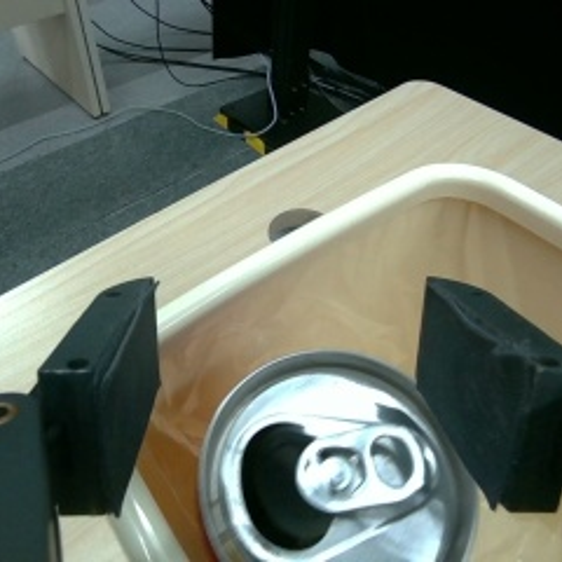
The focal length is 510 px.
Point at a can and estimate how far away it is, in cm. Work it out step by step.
Position in the image: (333, 478)
Edge pixels: (202, 455), (455, 455)
Size in the image = 455 - 202 = 253 px
Physical size ≈ 4.1 cm
Depth = focal length × physical size / size in the image = 510 × 4.1 / 253 = 8.3 cm
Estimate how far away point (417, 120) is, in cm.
44.9
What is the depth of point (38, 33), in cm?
160.5
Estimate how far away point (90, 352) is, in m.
0.074
